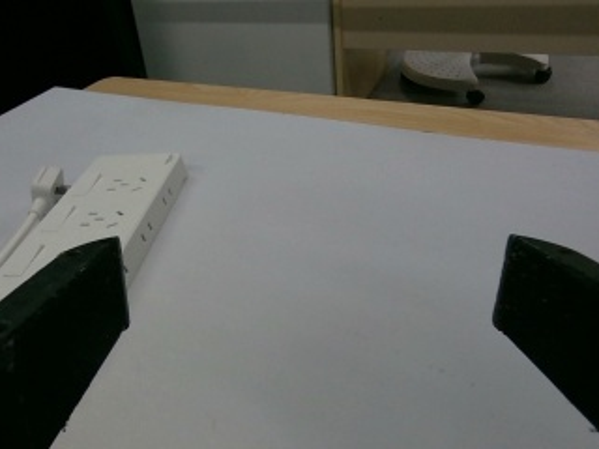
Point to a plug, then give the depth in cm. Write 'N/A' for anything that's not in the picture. (47, 186), 32.7 centimetres
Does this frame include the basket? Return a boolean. False
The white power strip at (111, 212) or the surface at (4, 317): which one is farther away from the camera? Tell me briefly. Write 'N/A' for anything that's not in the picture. I'd go with the white power strip at (111, 212).
